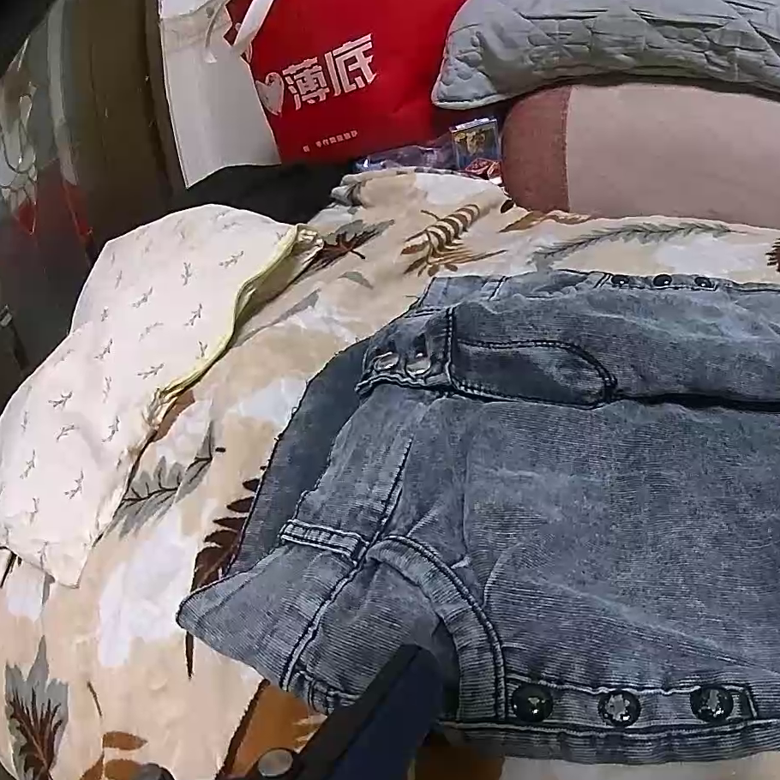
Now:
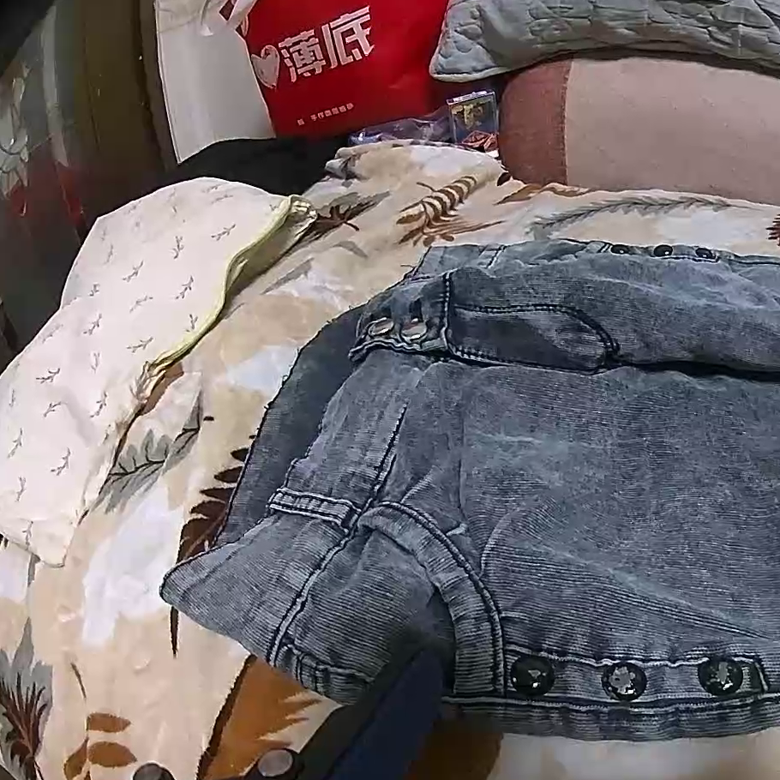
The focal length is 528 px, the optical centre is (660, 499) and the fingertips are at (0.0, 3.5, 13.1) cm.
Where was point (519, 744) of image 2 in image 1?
[520, 767]
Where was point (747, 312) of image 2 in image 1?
[741, 345]
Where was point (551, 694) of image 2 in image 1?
[550, 720]
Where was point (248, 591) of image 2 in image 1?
[261, 619]
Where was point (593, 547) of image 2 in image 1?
[590, 579]
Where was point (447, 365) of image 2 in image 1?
[451, 400]
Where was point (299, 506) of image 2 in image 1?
[309, 537]
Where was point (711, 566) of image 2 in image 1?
[704, 596]
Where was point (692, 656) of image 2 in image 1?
[684, 684]
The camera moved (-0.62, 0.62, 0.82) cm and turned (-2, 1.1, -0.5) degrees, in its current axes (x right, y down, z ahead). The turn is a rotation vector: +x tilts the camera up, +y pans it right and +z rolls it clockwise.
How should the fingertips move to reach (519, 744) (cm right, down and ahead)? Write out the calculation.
In image 1: (520, 767)
Lens distortion: too large to triangulate
Depth ≈ 16.0 cm
Right of the camera ≈ -4.8 cm
Down from the camera ≈ 8.3 cm
From the fingertips = (right, down, depth) - fingertips = (-4.8, 8.3, 16.0) - (0.0, 3.5, 13.1) = (-4.8, 4.8, 2.9) cm
Would closing now pinch that exact spot? no
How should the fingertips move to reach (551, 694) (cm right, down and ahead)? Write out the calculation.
In image 1: (550, 720)
Lens distortion: too large to triangulate
Depth ≈ 15.8 cm
Right of the camera ≈ -3.5 cm
Down from the camera ≈ 6.3 cm
From the fingertips = (right, down, depth) - fingertips = (-3.5, 6.3, 15.8) - (0.0, 3.5, 13.1) = (-3.5, 2.8, 2.7) cm
Would closing now pinch that exact spot? no
